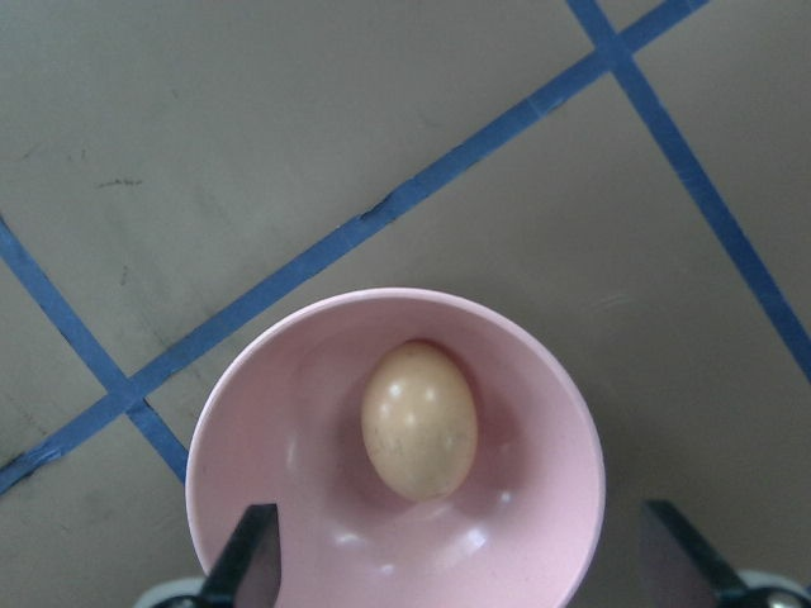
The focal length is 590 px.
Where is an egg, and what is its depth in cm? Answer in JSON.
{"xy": [418, 412], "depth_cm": 20.8}
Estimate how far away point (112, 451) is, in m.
0.244
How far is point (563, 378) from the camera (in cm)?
18.5
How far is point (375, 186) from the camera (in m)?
0.233
